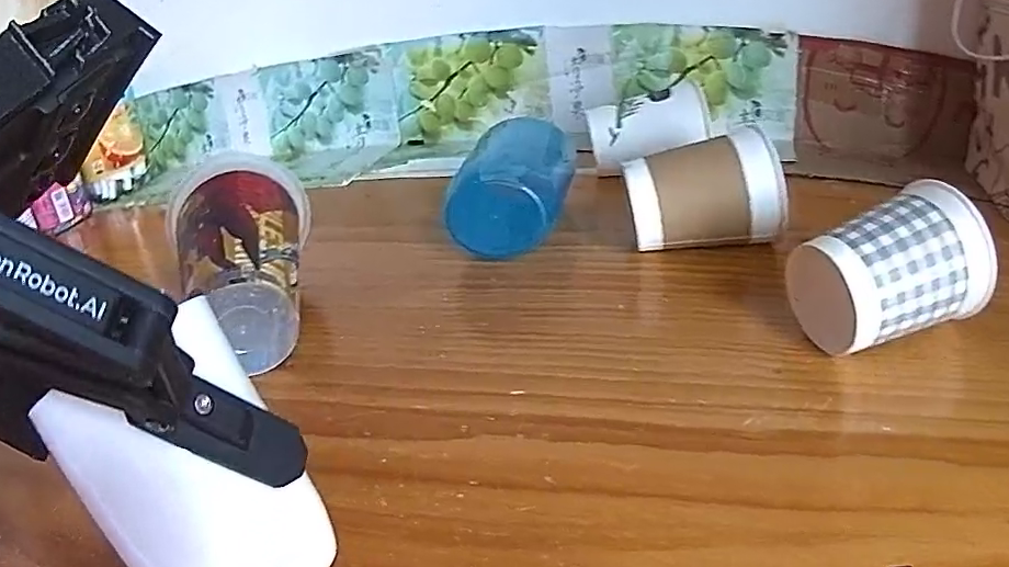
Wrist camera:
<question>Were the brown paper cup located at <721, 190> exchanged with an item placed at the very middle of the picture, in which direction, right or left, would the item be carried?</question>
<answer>right</answer>
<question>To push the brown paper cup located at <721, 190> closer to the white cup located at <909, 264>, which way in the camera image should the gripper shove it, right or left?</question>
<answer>right</answer>
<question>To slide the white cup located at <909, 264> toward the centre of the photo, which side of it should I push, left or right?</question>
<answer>right</answer>
